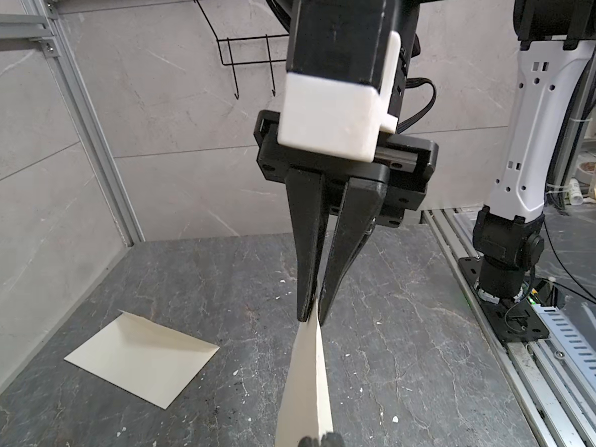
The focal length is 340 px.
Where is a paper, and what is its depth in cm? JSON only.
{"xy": [146, 357], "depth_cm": 51.6}
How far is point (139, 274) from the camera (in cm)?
70.6
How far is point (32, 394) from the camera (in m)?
0.48
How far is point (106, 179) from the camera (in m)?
0.77
